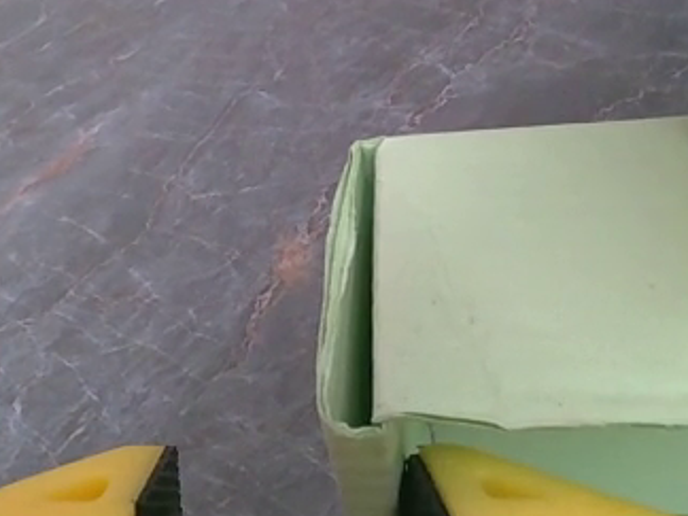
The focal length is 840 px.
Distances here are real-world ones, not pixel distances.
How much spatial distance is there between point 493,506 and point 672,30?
246mm

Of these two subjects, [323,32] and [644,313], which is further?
[323,32]

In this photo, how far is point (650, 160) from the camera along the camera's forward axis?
0.096 m

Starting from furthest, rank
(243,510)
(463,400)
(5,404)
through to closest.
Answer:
1. (5,404)
2. (243,510)
3. (463,400)

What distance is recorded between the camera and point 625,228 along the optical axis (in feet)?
0.296

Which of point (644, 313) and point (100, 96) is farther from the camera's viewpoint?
point (100, 96)

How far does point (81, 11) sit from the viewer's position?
0.357 meters

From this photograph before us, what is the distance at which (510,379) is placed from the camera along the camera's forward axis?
0.081 metres

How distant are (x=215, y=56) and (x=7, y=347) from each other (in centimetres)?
14.2

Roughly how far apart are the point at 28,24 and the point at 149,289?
0.621ft

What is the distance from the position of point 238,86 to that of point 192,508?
162 millimetres

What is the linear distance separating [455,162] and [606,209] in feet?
0.058

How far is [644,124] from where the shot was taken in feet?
0.327

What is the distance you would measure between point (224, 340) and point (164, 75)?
0.135 meters

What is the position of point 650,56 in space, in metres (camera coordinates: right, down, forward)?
(0.100, -0.066, 0.274)

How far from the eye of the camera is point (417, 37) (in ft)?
0.988

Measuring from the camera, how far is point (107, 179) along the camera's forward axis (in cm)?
26.8

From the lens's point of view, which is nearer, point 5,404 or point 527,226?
point 527,226

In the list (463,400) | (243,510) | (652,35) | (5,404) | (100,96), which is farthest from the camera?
(100,96)

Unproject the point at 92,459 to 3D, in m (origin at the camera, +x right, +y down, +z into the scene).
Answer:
(-0.026, 0.020, 0.086)

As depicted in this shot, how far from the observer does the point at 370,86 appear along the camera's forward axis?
0.933 ft

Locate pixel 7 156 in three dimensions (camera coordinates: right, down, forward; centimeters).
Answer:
(-12.0, -3.6, 28.7)

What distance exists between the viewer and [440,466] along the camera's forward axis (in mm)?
86
